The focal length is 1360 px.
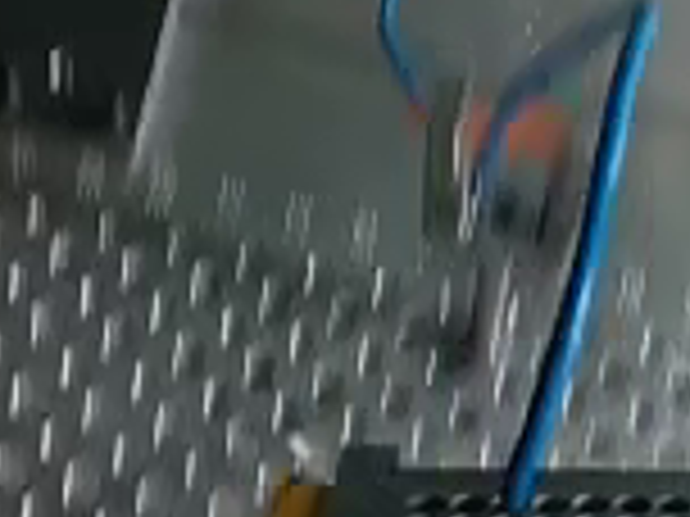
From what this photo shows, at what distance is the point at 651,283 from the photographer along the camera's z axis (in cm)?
39.3

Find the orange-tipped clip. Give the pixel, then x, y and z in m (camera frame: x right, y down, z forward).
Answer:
(506, 142), at (0.048, -0.035, 0.406)

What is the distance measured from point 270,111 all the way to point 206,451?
0.333ft

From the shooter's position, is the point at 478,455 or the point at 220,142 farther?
the point at 220,142

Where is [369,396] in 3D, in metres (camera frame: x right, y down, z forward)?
(0.007, 0.039, 0.389)

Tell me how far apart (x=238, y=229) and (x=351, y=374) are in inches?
2.12

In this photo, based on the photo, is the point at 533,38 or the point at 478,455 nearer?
the point at 478,455

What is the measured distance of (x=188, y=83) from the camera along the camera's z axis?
1.363ft

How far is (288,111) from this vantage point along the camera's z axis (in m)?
0.41

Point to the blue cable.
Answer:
(578, 269)

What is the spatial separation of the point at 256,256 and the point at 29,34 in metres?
0.09

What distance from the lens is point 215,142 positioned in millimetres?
410

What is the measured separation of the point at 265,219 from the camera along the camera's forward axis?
0.40 m

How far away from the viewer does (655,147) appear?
403mm

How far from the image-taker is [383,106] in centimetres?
41.1

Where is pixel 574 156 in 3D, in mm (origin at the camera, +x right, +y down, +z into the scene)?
(68, -31, 404)

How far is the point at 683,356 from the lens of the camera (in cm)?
38.7
